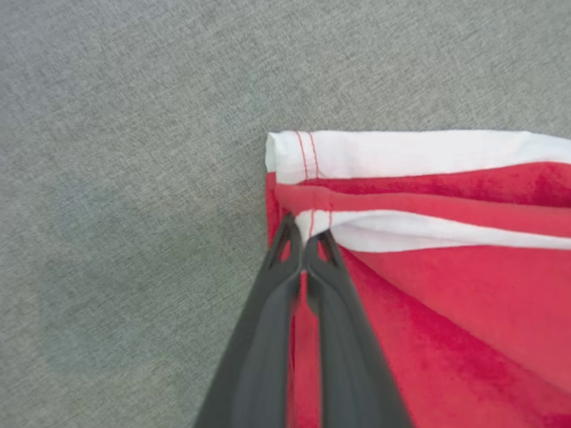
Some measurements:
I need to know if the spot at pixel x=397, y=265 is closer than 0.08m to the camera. no
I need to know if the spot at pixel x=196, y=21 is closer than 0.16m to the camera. yes
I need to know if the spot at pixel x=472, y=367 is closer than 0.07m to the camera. no
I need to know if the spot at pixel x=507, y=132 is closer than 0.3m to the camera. yes
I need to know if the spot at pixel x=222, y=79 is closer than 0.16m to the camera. yes
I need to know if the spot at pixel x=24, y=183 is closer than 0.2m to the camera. yes
